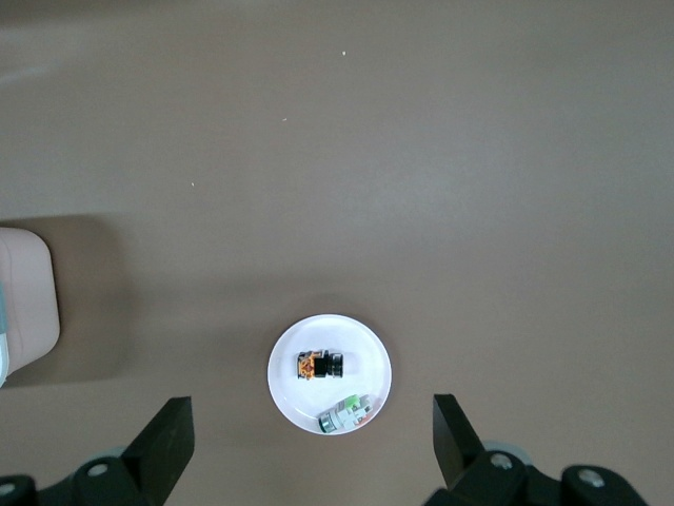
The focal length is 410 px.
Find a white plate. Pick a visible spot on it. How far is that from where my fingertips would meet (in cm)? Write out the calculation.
Where the fingertips would meet: at (312, 403), depth ≈ 16.4 cm
White plate: at (300, 400), depth ≈ 62.0 cm
Ahead = object depth - fingertip depth = 62.0 - 16.4 = 45.6 cm
Right of the fingertips ≈ -4.8 cm
Down from the fingertips ≈ 16.2 cm
Straight-line distance = √(ahead² + right² + down²) = √(45.6² + (-4.8)² + 16.2²) = 48.6 cm
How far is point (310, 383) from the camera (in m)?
0.619
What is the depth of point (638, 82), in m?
0.583
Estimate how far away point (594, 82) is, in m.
0.584
